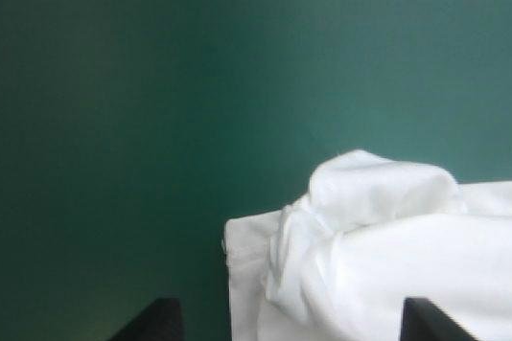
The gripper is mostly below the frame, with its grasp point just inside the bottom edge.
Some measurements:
The T-shirt located at (390, 249) is located 12.7 cm from the end effector's fingertips.
